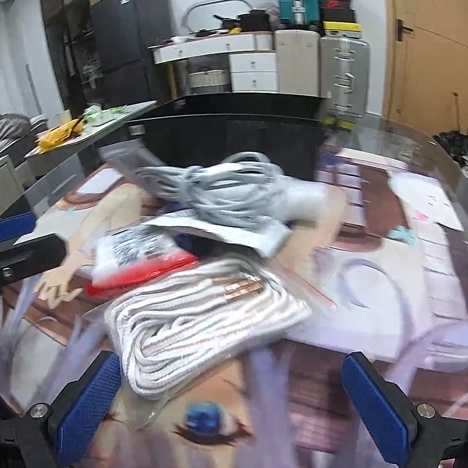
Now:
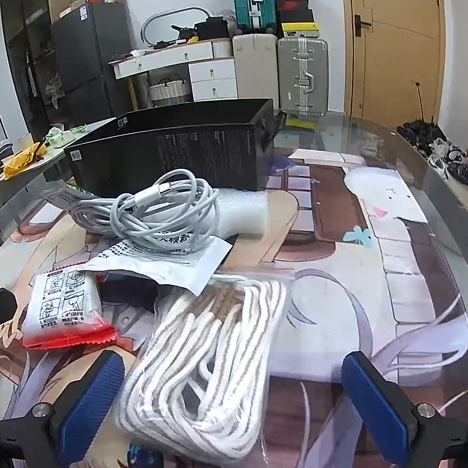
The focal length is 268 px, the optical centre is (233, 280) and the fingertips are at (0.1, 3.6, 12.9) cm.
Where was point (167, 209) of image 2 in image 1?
[234, 186]
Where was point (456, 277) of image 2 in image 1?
out of view
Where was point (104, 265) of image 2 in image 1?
[175, 222]
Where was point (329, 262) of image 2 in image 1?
[377, 255]
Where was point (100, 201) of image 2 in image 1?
[168, 170]
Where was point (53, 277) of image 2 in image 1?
[117, 235]
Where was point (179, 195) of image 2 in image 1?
[248, 175]
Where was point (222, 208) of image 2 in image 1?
[283, 194]
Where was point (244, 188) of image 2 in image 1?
[303, 178]
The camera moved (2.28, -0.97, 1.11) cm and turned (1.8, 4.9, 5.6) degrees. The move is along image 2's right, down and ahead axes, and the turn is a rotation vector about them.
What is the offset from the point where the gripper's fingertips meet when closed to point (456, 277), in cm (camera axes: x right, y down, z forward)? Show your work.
In image 1: out of view, so can't triangulate
Estimated depth ≈ 14.6 cm
Right of the camera ≈ 16.6 cm
Down from the camera ≈ -0.2 cm
From the fingertips = (right, down, depth) − fingertips = (16.6, -0.2, 14.6) − (0.1, 3.6, 12.9) = (16.5, -3.8, 1.7) cm
If I closed now, would that point be between the fingertips? no
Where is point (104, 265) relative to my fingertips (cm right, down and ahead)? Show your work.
In image 1: (175, 222)
Lens distortion: too large to triangulate
Estimated depth ≈ 13.8 cm
Right of the camera ≈ -7.3 cm
Down from the camera ≈ -0.9 cm
From the fingertips = (right, down, depth) − fingertips = (-7.3, -0.9, 13.8) − (0.1, 3.6, 12.9) = (-7.4, -4.5, 0.9) cm
If I closed now, would that point be between the fingertips? no
